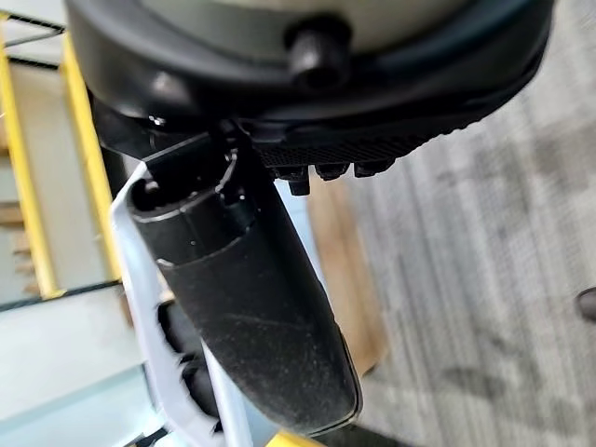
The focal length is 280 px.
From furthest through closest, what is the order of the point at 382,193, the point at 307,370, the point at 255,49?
the point at 382,193 > the point at 307,370 > the point at 255,49

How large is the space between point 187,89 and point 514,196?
61.4cm

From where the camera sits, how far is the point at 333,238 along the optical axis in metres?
0.66

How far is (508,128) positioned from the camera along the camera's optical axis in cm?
49.4

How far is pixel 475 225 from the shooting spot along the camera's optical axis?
0.55 m

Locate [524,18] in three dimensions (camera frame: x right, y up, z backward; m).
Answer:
(0.037, 0.036, -0.045)

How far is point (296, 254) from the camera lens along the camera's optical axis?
0.07 meters

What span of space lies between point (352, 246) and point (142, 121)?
673 mm

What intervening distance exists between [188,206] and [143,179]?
0.02 meters

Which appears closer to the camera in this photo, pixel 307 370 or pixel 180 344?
pixel 307 370

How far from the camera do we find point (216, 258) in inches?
2.24

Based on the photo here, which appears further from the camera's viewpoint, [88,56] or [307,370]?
[307,370]

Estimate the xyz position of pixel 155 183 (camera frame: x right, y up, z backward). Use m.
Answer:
(-0.030, 0.011, -0.061)

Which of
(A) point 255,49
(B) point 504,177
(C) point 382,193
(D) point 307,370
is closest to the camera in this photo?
(A) point 255,49

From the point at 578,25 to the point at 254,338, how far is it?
25.40 inches

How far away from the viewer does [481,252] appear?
0.55 metres

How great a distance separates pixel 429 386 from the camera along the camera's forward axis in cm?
67.0

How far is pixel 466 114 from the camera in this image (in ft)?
0.19

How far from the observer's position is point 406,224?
2.121 feet

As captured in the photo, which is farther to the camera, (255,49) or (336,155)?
(336,155)

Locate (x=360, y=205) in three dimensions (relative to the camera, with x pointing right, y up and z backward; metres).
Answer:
(0.164, 0.075, -0.721)

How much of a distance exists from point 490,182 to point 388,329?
414 mm

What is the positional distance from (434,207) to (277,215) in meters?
0.62
